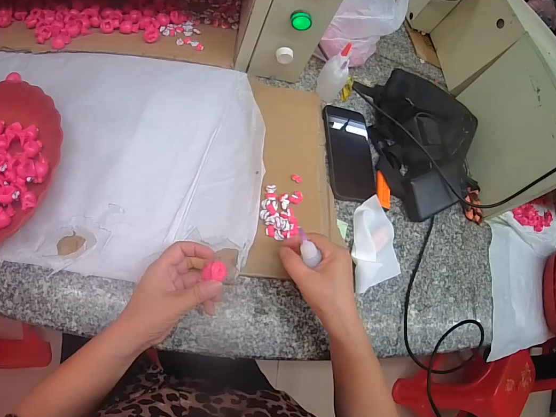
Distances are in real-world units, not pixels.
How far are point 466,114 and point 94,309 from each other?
0.711 m

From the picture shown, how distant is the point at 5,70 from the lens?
14.21 inches

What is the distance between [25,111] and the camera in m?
0.349

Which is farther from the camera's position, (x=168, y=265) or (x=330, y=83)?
(x=330, y=83)

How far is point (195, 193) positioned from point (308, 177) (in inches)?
6.51

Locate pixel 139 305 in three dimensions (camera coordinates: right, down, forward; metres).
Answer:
(-0.136, 0.097, 0.295)

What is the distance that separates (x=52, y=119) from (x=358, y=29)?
584mm

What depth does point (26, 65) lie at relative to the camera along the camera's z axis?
0.379 metres

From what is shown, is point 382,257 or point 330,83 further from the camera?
point 330,83

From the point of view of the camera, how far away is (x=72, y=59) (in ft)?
1.327

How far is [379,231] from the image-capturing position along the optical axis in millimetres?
471

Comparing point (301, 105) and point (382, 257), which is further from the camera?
point (301, 105)

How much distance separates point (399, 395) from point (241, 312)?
1.171 m

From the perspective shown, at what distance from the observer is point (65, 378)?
0.251 meters

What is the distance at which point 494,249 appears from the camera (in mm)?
577

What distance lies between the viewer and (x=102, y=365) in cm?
26.6

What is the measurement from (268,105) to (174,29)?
20.7 cm

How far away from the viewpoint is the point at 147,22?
444mm

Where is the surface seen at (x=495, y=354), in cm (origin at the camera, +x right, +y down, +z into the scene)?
(45.8, 28.2, 50.9)

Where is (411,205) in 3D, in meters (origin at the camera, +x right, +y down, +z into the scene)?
(0.221, -0.006, 0.507)

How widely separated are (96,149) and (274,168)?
9.45 inches
